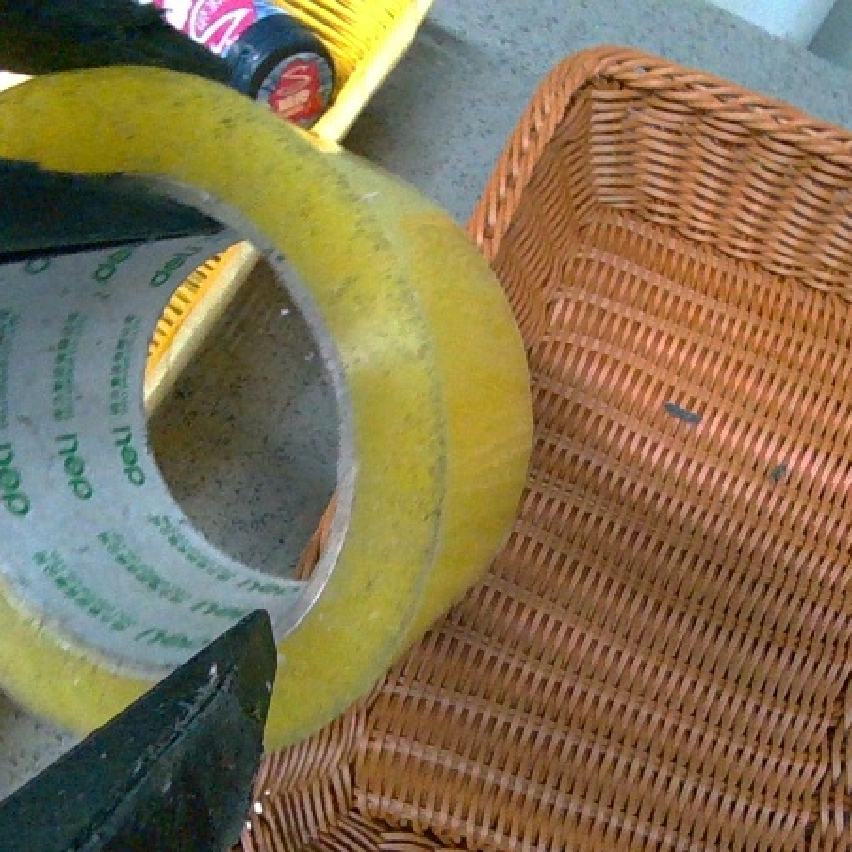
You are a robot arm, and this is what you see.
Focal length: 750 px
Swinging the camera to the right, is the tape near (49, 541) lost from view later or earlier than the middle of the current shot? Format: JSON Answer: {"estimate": "earlier"}
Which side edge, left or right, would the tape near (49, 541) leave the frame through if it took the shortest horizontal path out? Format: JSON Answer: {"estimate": "left"}
